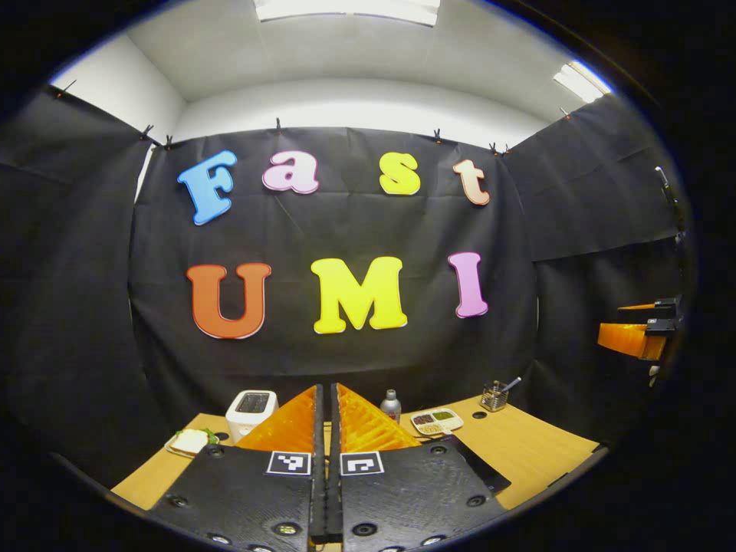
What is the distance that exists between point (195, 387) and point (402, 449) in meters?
0.923

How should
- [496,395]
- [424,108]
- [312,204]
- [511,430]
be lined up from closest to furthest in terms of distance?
[511,430]
[496,395]
[312,204]
[424,108]

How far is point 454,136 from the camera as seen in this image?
1.078 meters

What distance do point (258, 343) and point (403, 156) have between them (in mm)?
994

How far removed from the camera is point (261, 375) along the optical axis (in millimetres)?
705

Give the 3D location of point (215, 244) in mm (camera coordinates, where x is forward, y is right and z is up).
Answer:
(712, -512, 125)

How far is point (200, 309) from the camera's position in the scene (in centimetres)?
67.1

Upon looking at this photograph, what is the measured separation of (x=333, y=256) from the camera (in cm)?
81.6

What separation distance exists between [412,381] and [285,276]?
2.088 feet

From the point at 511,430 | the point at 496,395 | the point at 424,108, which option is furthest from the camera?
the point at 424,108

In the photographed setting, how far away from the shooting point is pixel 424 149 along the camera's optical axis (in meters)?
0.957

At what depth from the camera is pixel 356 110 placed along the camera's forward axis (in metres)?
0.976

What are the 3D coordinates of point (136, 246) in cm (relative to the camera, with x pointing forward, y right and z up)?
(61.0, -85.6, 13.7)

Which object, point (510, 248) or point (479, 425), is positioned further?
point (510, 248)

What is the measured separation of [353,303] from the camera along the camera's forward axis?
31.91 inches

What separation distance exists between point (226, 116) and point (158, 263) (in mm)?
900

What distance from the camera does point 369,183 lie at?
2.880ft

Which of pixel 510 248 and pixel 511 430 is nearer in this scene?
pixel 511 430

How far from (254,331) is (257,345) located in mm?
54

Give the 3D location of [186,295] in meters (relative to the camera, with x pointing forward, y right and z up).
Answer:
(0.663, -0.608, -0.073)

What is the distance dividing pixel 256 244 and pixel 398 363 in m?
0.686

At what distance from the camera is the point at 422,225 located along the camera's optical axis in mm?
915
